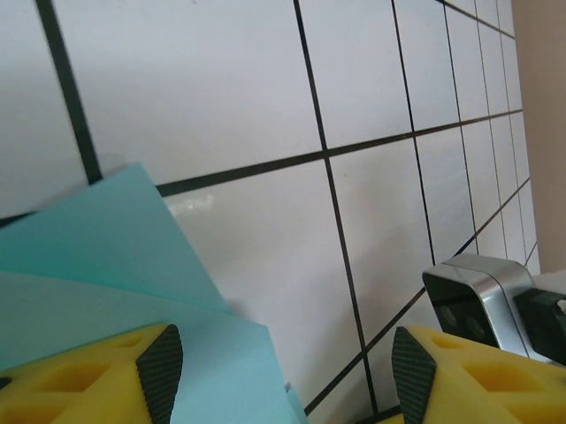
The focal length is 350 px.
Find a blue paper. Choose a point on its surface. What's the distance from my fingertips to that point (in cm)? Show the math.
Where the fingertips would meet: pixel (286, 341), depth ≈ 9.4 cm
Blue paper: pixel (112, 236), depth ≈ 9.1 cm
Ahead = object depth − fingertip depth = 9.1 − 9.4 = -0.3 cm
Right of the fingertips ≈ -4.6 cm
Down from the fingertips ≈ -2.8 cm
Distance = √(ahead² + right² + down²) = √((-0.3)² + (-4.6)² + (-2.8)²) = 5.4 cm
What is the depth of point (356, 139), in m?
0.18
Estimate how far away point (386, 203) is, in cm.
19.8
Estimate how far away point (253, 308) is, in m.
0.12
